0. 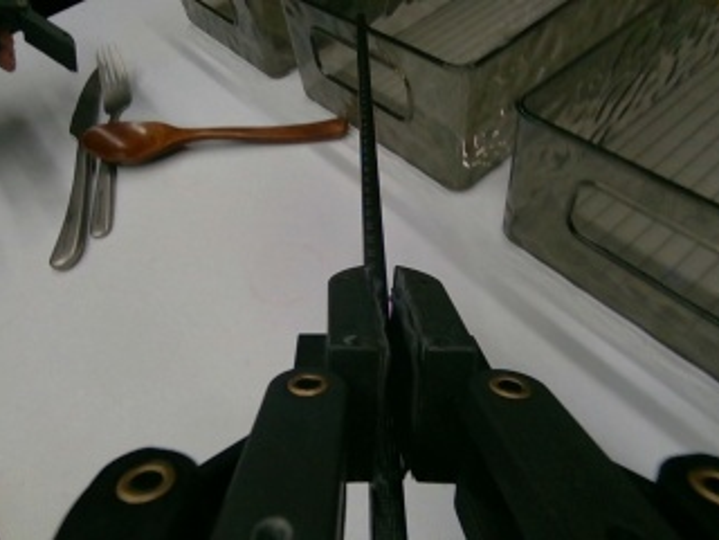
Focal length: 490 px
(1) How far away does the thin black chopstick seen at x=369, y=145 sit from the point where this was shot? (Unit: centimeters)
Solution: Approx. 16.7 cm
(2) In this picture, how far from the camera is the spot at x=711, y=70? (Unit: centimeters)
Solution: Approx. 29.9 cm
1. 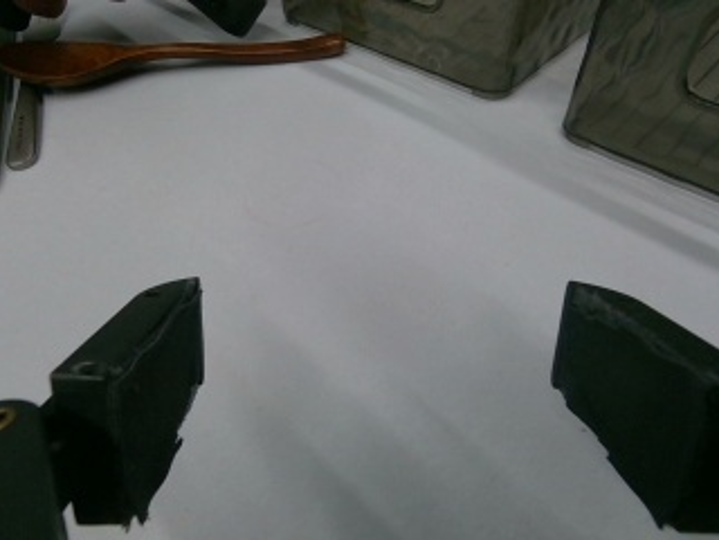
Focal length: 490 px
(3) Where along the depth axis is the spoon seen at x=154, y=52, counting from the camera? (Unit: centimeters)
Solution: Approx. 24.9 cm
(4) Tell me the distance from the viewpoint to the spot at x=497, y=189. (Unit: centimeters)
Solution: Approx. 18.4 cm
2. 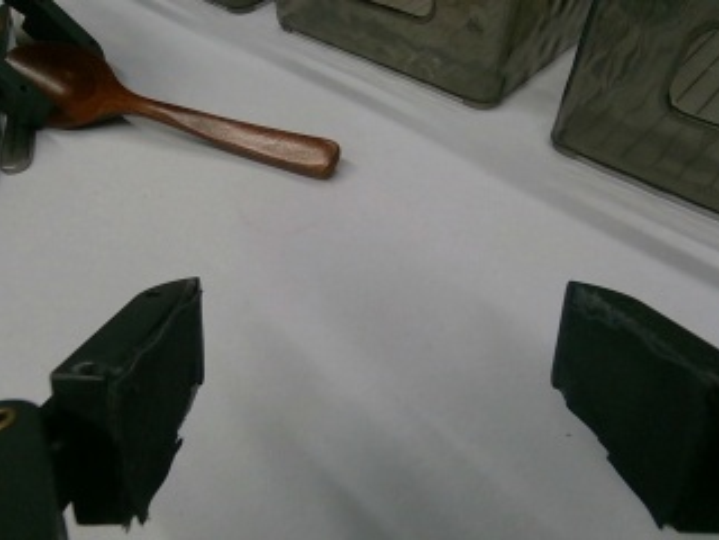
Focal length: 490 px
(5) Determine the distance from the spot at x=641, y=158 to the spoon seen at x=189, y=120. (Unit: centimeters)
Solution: Approx. 18.4 cm
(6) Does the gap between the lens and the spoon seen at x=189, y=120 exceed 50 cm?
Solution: No
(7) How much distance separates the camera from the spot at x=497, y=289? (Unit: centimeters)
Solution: Approx. 16.0 cm
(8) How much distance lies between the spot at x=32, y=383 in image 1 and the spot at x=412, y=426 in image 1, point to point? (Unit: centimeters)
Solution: Approx. 11.3 cm
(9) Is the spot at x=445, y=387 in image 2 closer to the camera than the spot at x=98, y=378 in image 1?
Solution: No
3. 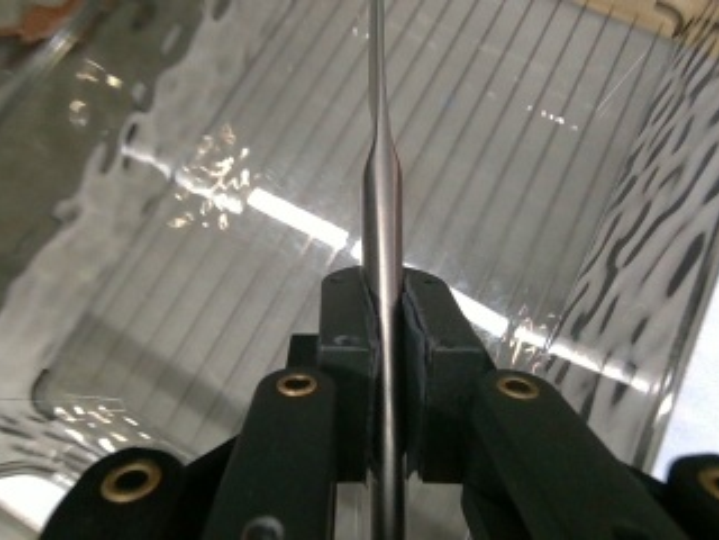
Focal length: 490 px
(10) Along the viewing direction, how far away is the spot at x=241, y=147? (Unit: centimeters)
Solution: Approx. 18.8 cm
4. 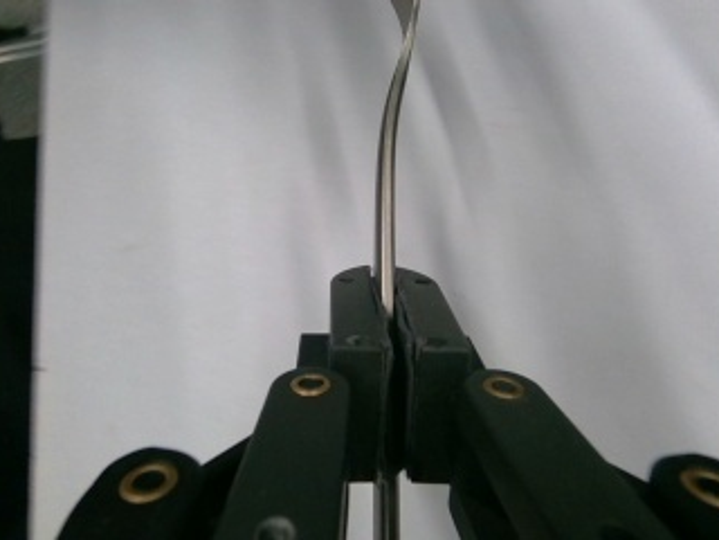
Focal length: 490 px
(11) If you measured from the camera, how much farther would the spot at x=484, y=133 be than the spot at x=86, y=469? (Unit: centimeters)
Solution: Approx. 4.2 cm
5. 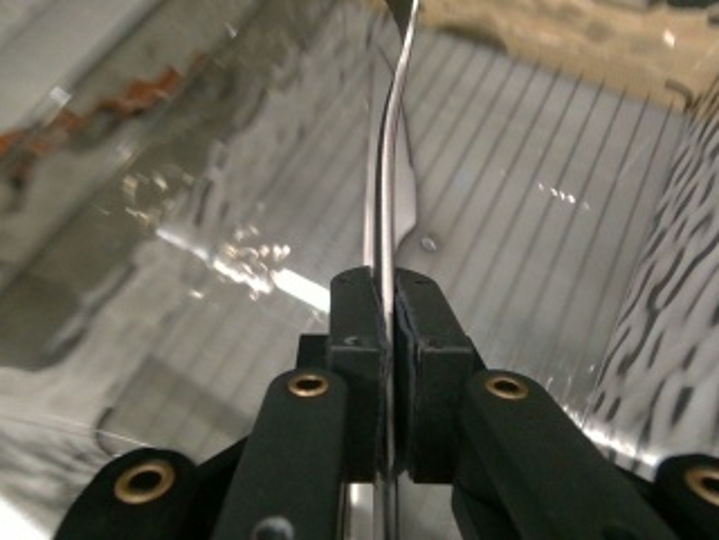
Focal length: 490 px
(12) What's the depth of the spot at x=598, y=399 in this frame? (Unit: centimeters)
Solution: Approx. 16.7 cm
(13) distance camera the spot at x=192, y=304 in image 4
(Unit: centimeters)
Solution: Approx. 14.7 cm
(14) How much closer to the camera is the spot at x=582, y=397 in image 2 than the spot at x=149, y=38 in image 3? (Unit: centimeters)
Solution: 5.8 cm
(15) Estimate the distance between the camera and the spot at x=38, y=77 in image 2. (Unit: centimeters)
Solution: Approx. 22.4 cm
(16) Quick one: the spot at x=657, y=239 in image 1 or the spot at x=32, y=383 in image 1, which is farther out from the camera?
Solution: The spot at x=657, y=239 in image 1
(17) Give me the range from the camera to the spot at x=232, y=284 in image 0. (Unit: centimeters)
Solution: Approx. 25.7 cm
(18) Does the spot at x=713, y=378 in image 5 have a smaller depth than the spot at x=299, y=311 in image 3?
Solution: Yes
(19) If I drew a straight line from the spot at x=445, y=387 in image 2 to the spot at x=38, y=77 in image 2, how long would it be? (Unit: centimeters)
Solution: Approx. 23.4 cm
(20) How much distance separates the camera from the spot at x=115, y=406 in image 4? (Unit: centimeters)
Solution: Approx. 13.5 cm
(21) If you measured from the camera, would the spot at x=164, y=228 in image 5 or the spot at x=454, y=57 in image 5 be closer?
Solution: The spot at x=164, y=228 in image 5
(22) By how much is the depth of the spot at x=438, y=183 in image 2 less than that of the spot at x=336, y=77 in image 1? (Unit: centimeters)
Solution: 4.8 cm
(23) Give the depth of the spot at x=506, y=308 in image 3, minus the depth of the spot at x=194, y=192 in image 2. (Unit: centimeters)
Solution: -2.7 cm
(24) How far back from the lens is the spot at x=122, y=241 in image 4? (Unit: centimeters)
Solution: Approx. 15.5 cm
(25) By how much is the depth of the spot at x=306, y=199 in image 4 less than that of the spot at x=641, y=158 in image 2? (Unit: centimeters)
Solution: 2.4 cm
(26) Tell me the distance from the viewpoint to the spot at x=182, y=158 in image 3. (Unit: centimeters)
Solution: Approx. 18.4 cm
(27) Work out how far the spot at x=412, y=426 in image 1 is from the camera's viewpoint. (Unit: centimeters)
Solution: Approx. 12.8 cm
